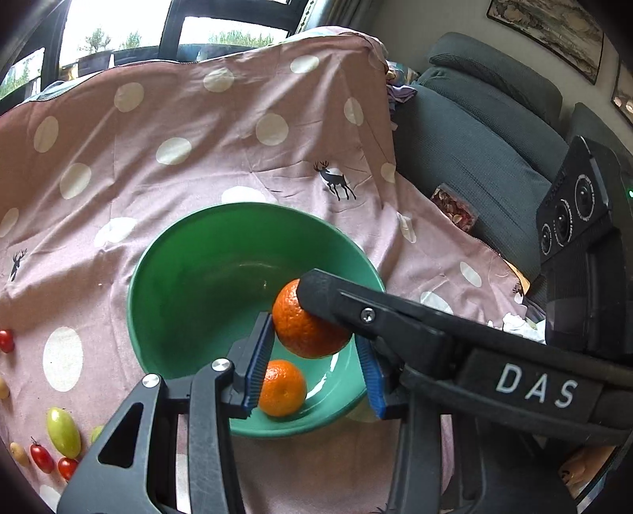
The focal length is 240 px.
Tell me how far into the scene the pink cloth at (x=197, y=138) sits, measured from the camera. 37.7 cm
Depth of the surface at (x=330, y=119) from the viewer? 45.2 cm
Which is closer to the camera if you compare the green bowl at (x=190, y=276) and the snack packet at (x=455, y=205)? the green bowl
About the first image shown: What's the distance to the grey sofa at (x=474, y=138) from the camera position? 52.9 cm
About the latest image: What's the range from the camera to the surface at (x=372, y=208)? 47.3 cm
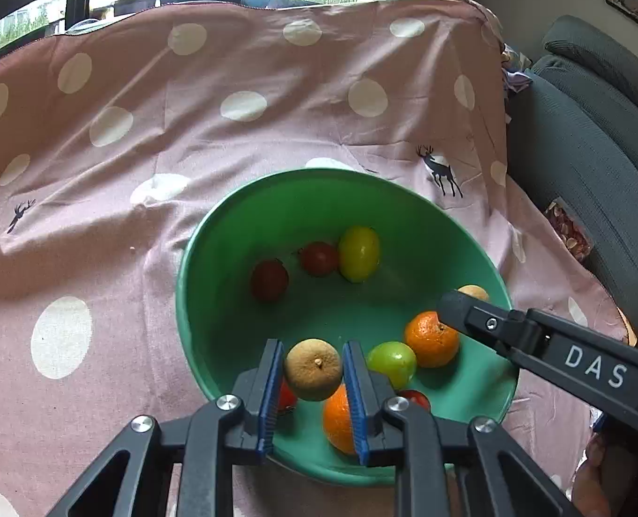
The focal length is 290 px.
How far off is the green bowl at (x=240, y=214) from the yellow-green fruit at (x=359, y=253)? 9.8 cm
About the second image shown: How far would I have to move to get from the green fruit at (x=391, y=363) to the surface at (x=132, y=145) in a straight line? 36.8 cm
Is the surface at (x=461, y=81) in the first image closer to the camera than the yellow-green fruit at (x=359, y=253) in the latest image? no
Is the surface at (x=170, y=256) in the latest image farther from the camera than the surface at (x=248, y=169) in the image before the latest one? no
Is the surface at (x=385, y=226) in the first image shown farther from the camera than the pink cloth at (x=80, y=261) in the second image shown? yes
